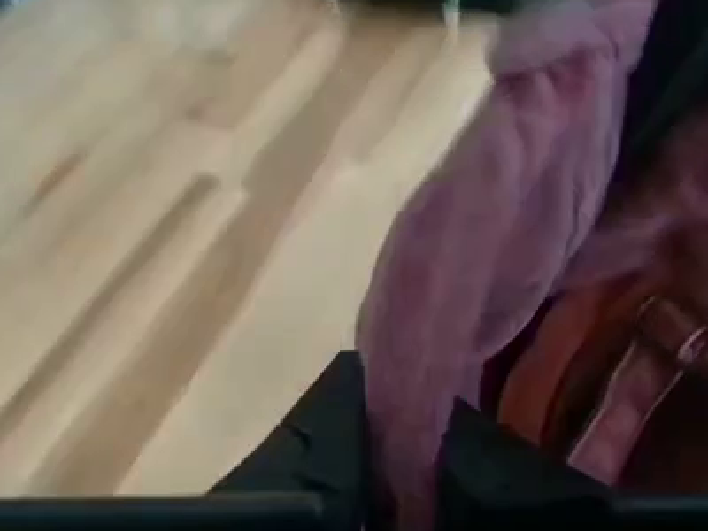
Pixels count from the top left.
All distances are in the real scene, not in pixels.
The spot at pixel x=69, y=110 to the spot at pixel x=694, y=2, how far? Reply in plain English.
My estimate is 43.8 centimetres.
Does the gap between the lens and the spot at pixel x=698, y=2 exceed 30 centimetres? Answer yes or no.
No
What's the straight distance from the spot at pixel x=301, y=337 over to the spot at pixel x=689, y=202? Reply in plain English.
Straight line: 20.3 centimetres.
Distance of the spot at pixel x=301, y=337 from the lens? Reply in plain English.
Maybe 31.6 centimetres.
